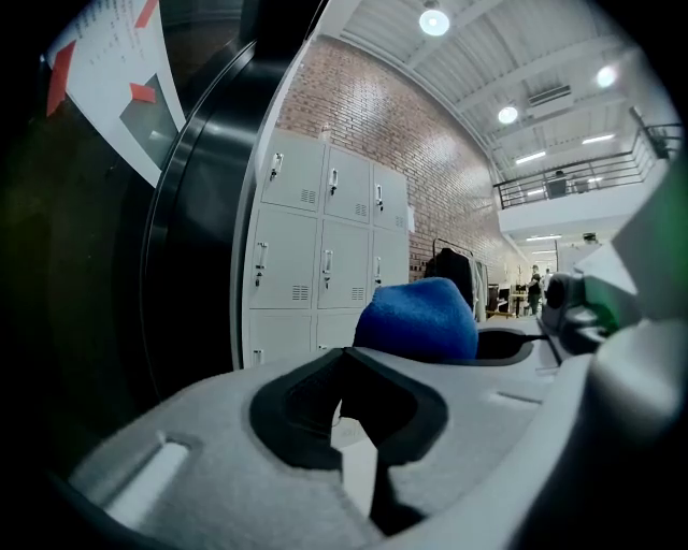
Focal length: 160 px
Can you tell me whether the point at (369, 159) or the point at (415, 329) is closer to the camera?
=> The point at (415, 329)
Give me the range from the camera to the point at (296, 315). (in centimetres)
=> Approximately 67.8 centimeters
The point at (452, 147) closer than the point at (390, 230)? (yes/no)
=> No
Based on this photo, what's the distance between the point at (415, 329) and the point at (390, 230) in centimetres?
=> Approximately 90.4 centimeters
From the camera, how far is the point at (275, 254) in centimetres?
=> Approximately 65.1 centimeters
Is the point at (369, 241) less than 200 centimeters from the camera? (yes/no)
=> Yes
Report the point-to-point distance between the point at (369, 159) and the point at (452, 147). (in centimetres)
=> Approximately 275.7 centimeters
Determine the distance from the point at (296, 315) to the point at (275, 254). (in centimetres)
=> Approximately 27.8 centimeters
